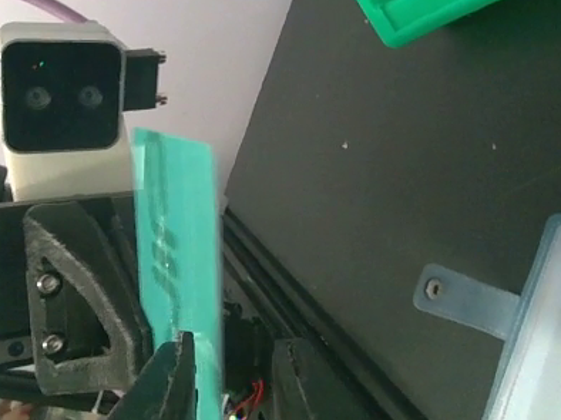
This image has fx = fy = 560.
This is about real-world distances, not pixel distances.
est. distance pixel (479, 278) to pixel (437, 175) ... 7 cm.
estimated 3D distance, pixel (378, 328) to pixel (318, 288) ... 8 cm.
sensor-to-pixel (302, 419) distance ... 7 cm.
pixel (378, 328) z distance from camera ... 36 cm.
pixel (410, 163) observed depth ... 37 cm.
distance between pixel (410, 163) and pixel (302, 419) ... 32 cm.
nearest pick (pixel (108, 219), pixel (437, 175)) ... Pixel (108, 219).
